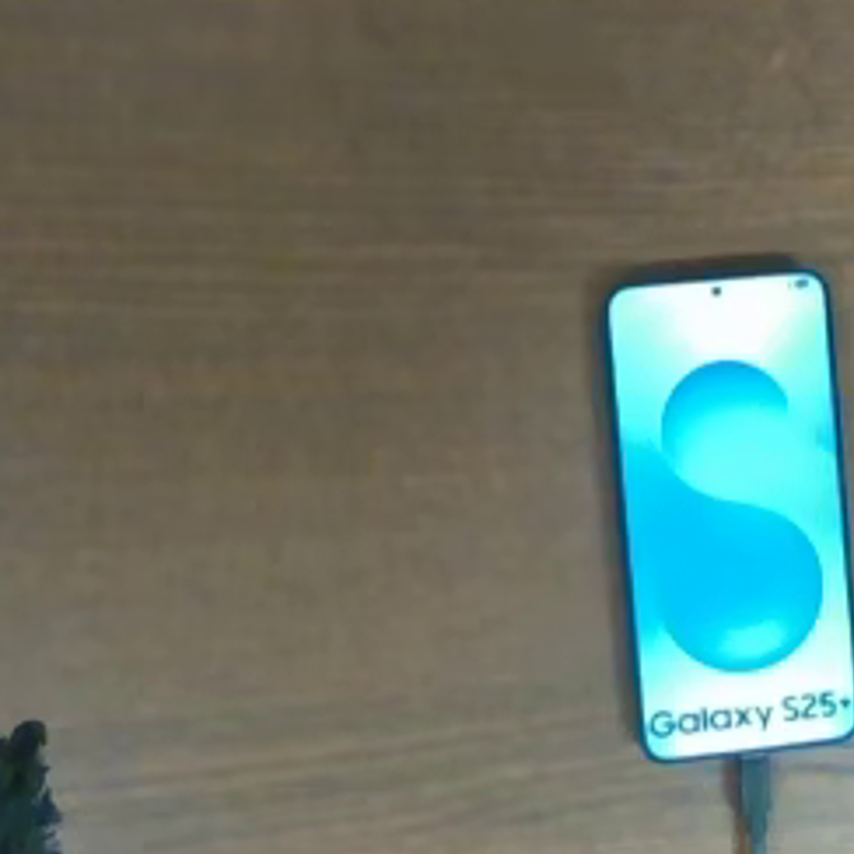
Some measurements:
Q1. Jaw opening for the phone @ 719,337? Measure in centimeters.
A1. about 8 centimeters

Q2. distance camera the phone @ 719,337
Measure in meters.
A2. about 0.37 meters

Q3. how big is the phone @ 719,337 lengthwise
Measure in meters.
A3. about 0.16 meters

